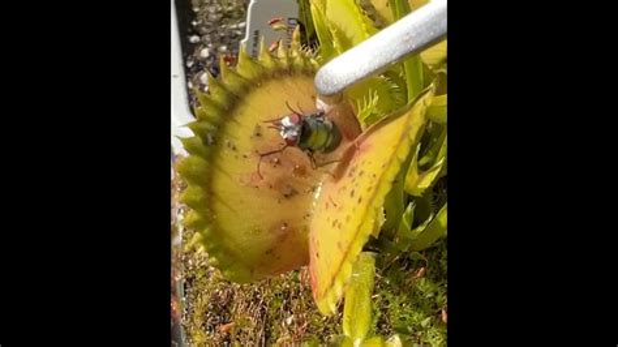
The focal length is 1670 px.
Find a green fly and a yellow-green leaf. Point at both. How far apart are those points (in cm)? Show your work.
Green fly: at (305, 133), depth ≈ 21.8 cm
Yellow-green leaf: at (359, 200), depth ≈ 20.9 cm
Difference across the image ≈ 1.1 cm
Depth difference = 21.8 - 20.9 = 0.9 cm
Total distance = √(difference across the image² + depth difference²) = √(1.1² + 0.9²) = 1.4 cm
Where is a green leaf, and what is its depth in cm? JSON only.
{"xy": [359, 298], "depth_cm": 22.4}
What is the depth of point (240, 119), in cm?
22.3
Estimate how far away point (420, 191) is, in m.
0.221
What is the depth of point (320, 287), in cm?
21.8
